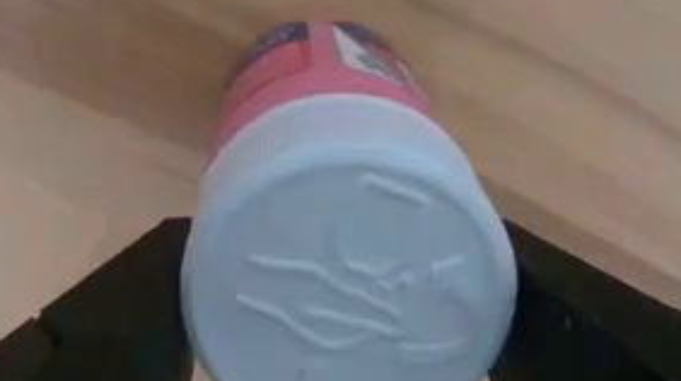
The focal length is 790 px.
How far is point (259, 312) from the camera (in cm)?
8.8
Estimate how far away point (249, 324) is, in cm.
8.9
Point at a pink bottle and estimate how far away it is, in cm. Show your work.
Location: (344, 230)
Endpoints: (199, 199), (515, 272)
Span in the image = sqrt((515 - 199)**2 + (272 - 199)**2) = 324 px
Physical span ~ 3.6 cm
Depth = focal length * physical span / span in the image = 790 * 3.6 / 324 = 8.8 cm
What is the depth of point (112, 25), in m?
0.161
